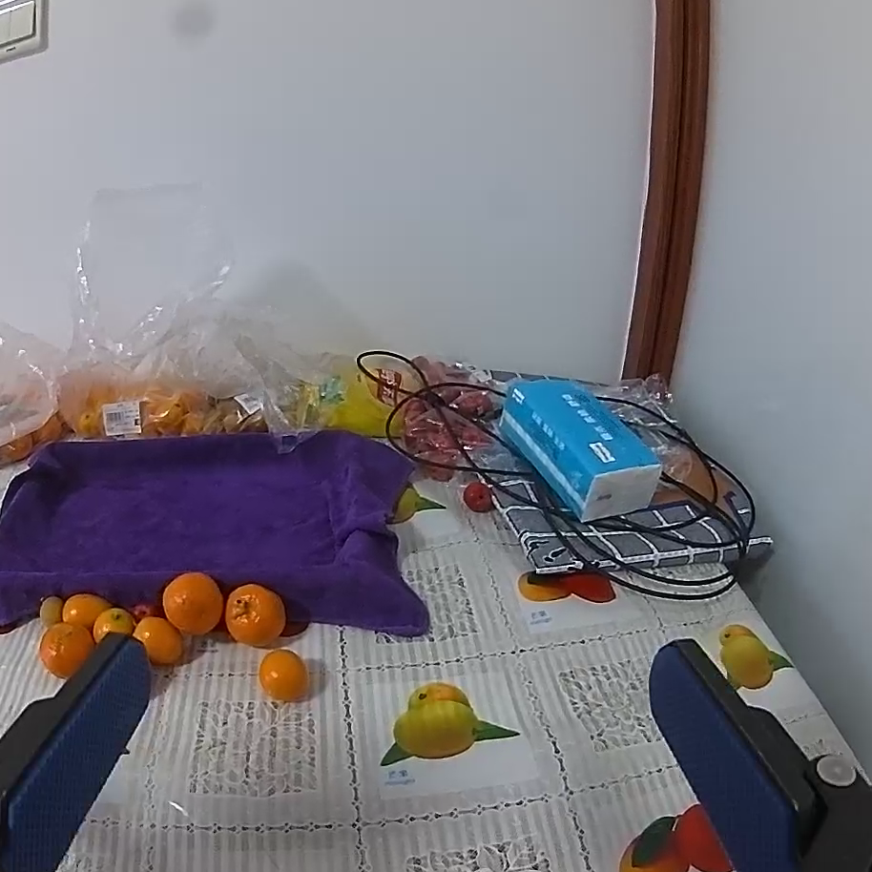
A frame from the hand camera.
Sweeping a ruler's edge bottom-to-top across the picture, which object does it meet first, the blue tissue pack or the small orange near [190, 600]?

the small orange

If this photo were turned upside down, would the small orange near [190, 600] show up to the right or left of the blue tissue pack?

right

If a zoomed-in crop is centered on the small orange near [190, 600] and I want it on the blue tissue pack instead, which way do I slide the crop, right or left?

right

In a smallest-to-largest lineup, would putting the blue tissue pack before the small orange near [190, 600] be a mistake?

yes

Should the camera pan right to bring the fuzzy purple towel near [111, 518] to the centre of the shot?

no

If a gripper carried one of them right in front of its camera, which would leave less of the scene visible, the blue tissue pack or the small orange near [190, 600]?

the blue tissue pack

